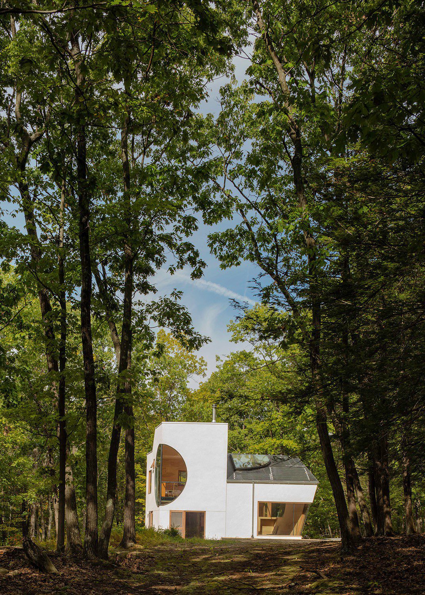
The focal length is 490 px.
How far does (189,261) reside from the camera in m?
15.5

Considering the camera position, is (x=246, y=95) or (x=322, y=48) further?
(x=246, y=95)

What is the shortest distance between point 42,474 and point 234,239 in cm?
829

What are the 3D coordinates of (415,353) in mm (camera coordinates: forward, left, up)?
(7488, -3082, -847)

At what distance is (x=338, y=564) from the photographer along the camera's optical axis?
29.8 ft

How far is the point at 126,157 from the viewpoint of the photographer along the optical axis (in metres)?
14.5

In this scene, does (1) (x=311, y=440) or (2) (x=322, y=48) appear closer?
(2) (x=322, y=48)

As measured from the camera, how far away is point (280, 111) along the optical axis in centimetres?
1141

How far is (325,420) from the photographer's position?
421 inches

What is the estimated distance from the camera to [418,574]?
7.16 metres

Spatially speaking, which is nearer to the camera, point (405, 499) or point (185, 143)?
point (185, 143)

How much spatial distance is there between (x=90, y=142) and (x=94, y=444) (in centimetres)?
814

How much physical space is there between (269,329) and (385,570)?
15.4ft

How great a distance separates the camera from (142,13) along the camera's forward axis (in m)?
6.02

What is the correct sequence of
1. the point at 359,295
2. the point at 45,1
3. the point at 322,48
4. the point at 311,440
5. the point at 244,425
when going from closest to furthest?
the point at 322,48, the point at 45,1, the point at 359,295, the point at 311,440, the point at 244,425

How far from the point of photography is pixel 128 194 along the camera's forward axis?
40.9 ft

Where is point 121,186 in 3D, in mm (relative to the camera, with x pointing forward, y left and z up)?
(15344, 2846, 3451)

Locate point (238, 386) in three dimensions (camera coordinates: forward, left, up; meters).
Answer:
(13.83, -0.73, -2.51)

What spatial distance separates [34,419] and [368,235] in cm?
824

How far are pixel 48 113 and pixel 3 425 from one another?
16.6 metres

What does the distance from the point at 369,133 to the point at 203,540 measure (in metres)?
19.0

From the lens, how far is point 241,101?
15203mm

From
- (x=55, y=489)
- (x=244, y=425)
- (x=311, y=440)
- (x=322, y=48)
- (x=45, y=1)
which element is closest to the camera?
(x=322, y=48)
